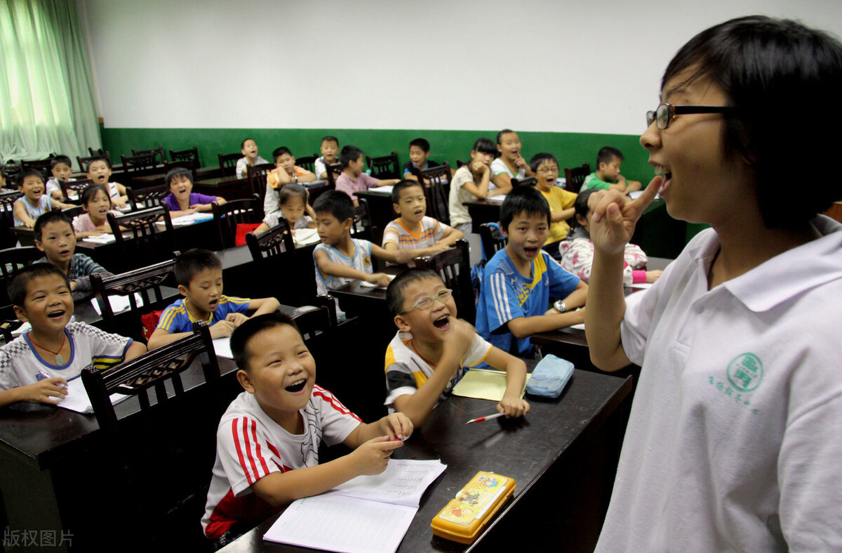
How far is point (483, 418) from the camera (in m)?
1.347
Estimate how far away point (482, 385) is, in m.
1.521
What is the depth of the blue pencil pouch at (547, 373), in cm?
147.1
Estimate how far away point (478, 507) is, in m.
1.016
